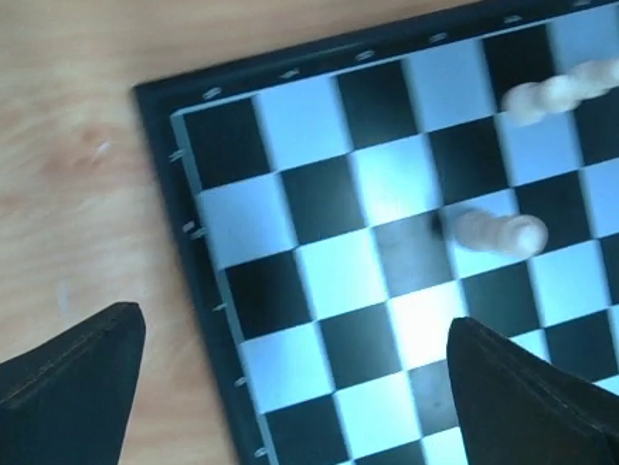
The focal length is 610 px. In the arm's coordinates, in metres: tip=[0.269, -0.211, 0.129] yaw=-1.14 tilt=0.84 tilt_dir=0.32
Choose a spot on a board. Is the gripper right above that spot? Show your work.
Board: pixel (332, 142)
Spot straight below the gripper: (264, 282)
Gap right in the picture ~ 0.026 m
Gap up in the picture ~ 0.057 m
Picture right, in the arm's axes = (cos(yaw), sin(yaw)) = (cos(-1.14), sin(-1.14)) = (0.418, -0.909)
Picture up, in the arm's axes = (-sin(yaw), cos(yaw)) = (0.909, 0.418)
Move = gap right * picture right + gap up * picture up = 0.026 * (0.418, -0.909) + 0.057 * (0.909, 0.418) = (0.063, 0.000) m
New position = tip + move = (0.269, -0.211) + (0.063, 0.000) = (0.332, -0.211) m
Length of the move = sqrt(0.063**2 + 0.000**2) = 0.063 m
Lined up (within 0.02 m)? 0.063 >= 0.02, so no
